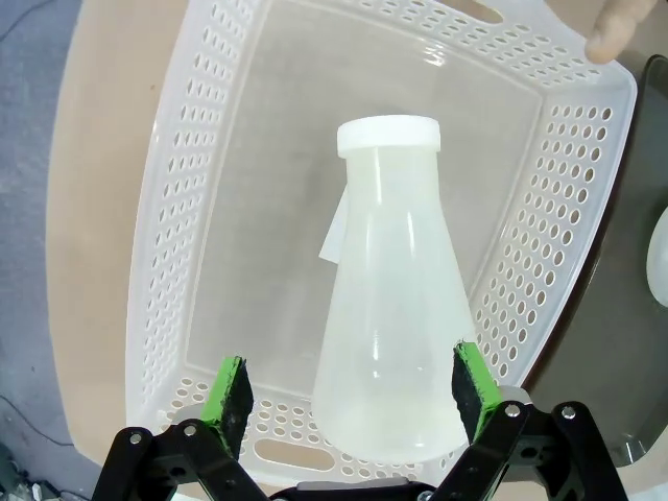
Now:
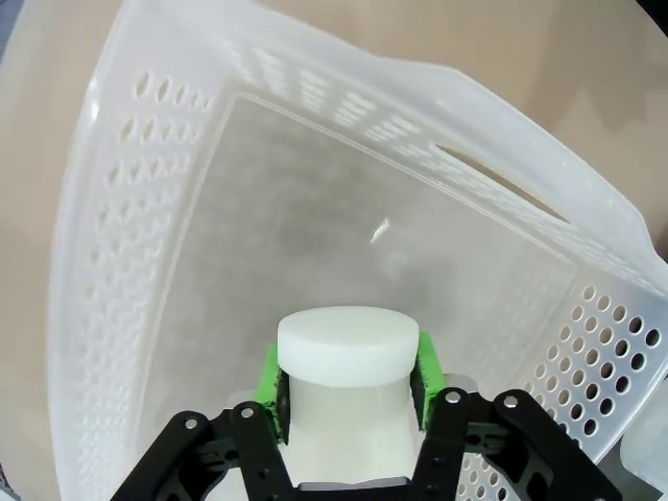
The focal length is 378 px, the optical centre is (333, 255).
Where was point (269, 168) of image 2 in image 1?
[297, 47]
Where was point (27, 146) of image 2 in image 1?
[104, 72]
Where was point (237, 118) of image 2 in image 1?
[270, 19]
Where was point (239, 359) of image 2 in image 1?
[291, 200]
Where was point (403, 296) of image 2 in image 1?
hidden
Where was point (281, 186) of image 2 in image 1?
[307, 57]
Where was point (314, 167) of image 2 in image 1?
[328, 42]
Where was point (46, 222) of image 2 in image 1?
[123, 125]
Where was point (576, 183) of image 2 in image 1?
out of view
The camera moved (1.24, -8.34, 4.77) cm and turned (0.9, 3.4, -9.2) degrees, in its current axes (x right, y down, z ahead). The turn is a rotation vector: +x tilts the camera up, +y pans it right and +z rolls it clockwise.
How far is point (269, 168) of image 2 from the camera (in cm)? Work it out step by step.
Match in image 1: (297, 47)
Lens distortion: too large to triangulate
Estimated depth: about 14.5 cm
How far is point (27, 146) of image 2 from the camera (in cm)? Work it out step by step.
Match in image 1: (104, 72)
Lens distortion: too large to triangulate
Estimated depth: about 13.5 cm
